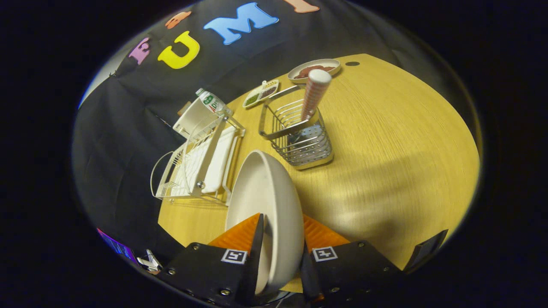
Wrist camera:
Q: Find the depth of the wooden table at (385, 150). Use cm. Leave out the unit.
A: 15.5
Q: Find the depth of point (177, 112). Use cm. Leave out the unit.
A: 80.8
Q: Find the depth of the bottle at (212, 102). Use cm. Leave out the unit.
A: 46.2
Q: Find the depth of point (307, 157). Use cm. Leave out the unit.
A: 19.7
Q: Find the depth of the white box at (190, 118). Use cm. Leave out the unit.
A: 46.6
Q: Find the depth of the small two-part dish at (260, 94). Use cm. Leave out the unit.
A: 48.6
